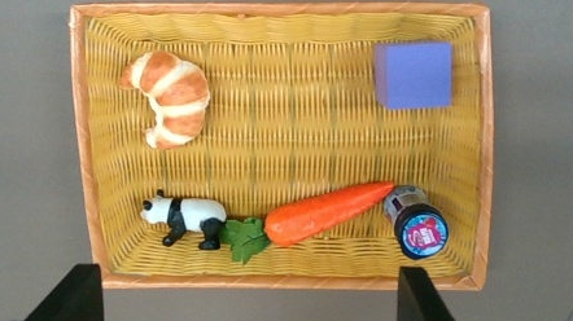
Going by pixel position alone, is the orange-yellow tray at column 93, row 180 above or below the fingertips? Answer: Above.
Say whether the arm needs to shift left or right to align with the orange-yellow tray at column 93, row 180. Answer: Left.
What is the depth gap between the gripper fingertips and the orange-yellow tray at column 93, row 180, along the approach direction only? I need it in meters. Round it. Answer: 0.33 m.
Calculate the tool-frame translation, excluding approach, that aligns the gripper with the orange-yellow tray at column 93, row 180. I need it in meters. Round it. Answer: 0.18 m to the left, 0.04 m down.
